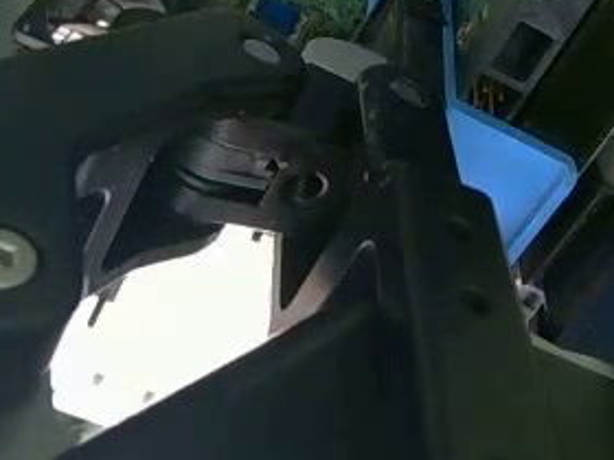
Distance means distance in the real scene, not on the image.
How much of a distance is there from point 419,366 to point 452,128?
52mm

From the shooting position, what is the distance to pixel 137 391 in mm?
706

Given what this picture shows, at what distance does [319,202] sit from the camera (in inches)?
4.34

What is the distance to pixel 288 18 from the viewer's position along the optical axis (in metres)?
0.463

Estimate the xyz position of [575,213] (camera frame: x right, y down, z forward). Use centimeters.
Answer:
(4.2, -0.2, 13.2)

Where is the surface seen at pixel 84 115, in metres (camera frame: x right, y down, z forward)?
(-0.021, -0.011, 0.087)

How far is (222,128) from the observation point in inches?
4.06

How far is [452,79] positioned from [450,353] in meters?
0.058

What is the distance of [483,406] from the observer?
0.069 metres

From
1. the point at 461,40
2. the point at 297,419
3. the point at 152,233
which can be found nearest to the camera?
the point at 297,419

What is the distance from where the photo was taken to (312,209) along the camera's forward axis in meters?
0.110

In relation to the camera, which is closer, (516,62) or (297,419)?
(297,419)

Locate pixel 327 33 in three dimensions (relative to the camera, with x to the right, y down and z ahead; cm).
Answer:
(1.1, -10.7, 47.0)

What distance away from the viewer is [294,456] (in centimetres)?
7.0

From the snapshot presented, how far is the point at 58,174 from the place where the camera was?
0.080 meters

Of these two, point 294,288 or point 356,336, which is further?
point 294,288

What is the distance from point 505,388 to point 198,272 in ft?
1.824

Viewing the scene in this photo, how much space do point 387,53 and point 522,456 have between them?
0.078m

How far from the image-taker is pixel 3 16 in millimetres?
394

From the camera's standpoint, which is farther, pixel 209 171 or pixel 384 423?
pixel 209 171

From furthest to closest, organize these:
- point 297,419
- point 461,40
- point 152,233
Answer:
point 461,40, point 152,233, point 297,419
